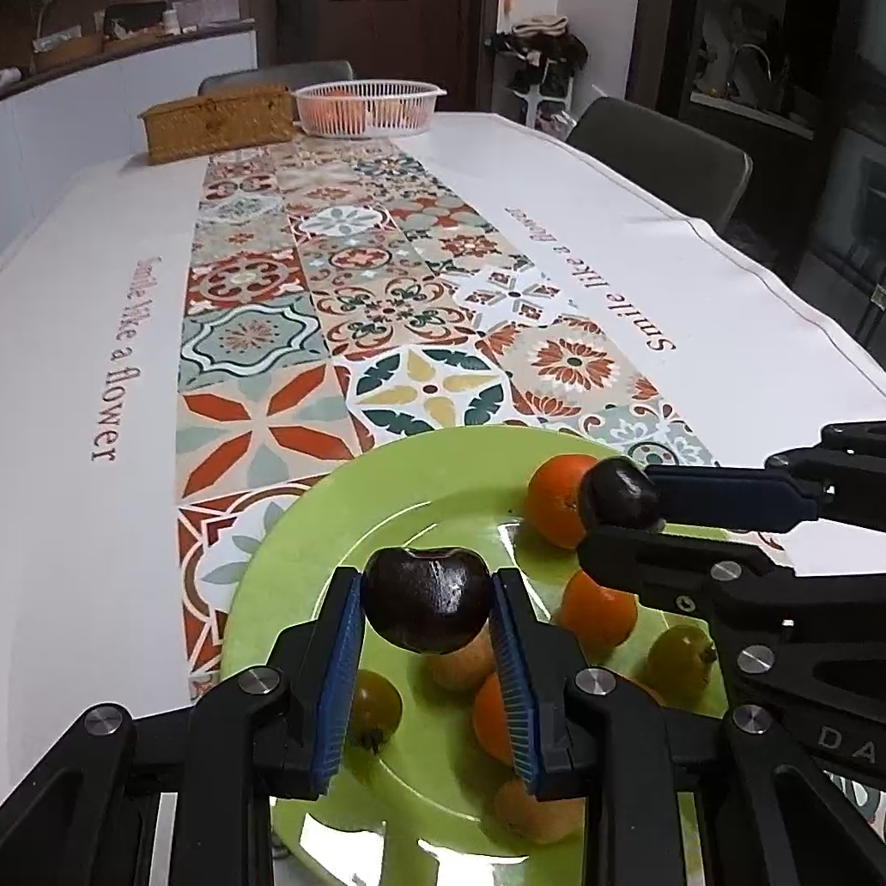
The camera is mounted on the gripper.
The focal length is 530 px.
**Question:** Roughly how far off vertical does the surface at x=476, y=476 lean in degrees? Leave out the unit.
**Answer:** 74

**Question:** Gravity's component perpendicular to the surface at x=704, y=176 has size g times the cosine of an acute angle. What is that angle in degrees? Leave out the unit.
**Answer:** 65

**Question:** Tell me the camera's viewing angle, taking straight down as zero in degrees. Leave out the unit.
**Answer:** 44

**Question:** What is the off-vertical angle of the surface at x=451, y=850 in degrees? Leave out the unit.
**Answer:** 66

